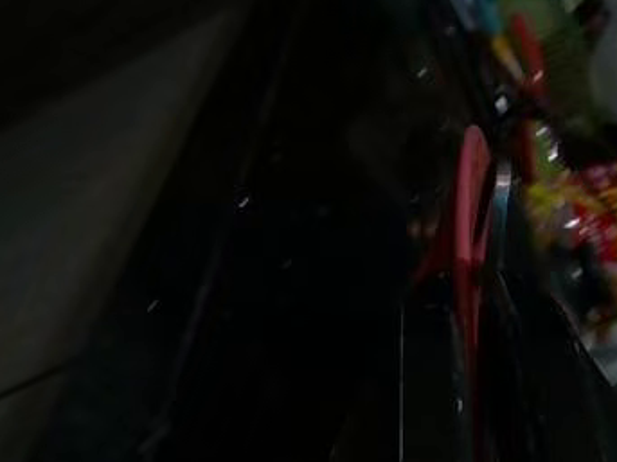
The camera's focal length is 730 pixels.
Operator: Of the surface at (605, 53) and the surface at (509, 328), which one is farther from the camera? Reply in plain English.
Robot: Looks like the surface at (605, 53).
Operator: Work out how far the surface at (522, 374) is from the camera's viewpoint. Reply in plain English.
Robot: The depth is 7.6 centimeters.
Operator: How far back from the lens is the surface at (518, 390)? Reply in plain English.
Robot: About 7.5 centimeters.
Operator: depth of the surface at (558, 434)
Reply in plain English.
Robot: Roughly 6.9 centimeters.
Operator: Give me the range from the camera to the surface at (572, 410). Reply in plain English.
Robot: The camera is 7.1 centimeters from the surface at (572, 410).
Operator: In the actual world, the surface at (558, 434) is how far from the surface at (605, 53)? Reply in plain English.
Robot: The distance is about 92.7 centimeters.
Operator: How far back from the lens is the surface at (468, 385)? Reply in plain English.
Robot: Depth: 7.9 centimeters.
